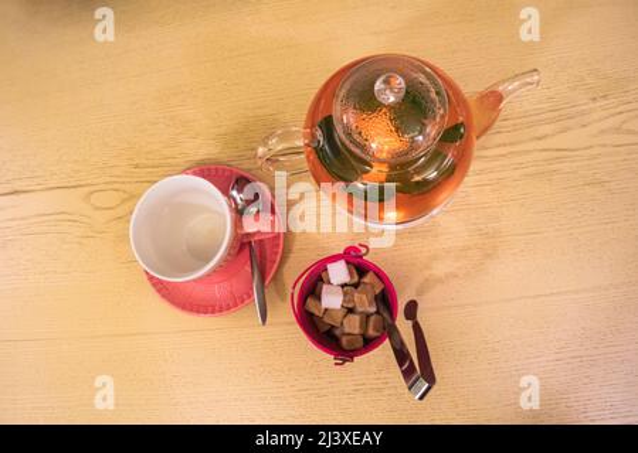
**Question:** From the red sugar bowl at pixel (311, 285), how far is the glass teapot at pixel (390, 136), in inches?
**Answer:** About 7.0 inches.

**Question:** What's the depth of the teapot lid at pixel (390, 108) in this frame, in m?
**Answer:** About 0.506 meters.

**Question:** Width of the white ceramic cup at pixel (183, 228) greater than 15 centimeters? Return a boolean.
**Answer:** False

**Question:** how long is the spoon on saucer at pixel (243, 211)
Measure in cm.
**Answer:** About 14.2 centimeters.

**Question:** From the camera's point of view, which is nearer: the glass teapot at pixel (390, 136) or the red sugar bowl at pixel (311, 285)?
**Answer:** The glass teapot.

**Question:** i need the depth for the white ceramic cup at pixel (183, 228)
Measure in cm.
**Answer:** About 64.1 centimeters.

